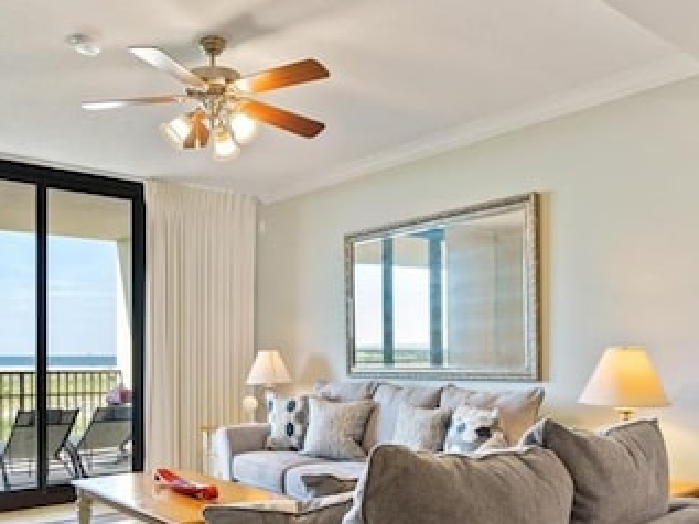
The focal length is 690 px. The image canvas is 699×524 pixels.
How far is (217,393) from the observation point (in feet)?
19.0

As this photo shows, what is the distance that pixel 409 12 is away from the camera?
3.05 meters

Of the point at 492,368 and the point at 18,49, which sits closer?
the point at 18,49

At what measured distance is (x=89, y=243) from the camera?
5394mm

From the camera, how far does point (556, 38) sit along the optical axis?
3.40 m

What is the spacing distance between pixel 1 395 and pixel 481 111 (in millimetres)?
3885

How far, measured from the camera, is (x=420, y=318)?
4.81 meters

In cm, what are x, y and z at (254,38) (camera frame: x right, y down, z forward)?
(-43, -98, 317)

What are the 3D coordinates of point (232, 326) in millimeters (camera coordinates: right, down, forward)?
(-1035, 577, 5980)

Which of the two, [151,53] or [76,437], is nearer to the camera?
[151,53]

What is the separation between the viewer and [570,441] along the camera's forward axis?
191 centimetres

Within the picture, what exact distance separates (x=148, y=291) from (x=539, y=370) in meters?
3.06

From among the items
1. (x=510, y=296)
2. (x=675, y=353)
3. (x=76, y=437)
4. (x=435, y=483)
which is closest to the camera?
(x=435, y=483)

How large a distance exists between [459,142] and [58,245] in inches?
120

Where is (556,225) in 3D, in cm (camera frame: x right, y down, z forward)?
(115, -18, 416)

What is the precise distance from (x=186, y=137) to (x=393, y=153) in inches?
79.9

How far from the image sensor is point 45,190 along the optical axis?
5084mm

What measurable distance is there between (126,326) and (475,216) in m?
2.90

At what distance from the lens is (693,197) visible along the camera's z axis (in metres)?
3.66

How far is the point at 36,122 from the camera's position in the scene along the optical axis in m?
4.12

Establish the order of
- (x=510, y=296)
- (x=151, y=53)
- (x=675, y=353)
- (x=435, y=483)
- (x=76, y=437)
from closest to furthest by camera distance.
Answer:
(x=435, y=483) → (x=151, y=53) → (x=675, y=353) → (x=510, y=296) → (x=76, y=437)

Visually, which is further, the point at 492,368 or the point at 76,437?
the point at 76,437

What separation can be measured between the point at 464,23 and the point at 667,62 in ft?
3.78
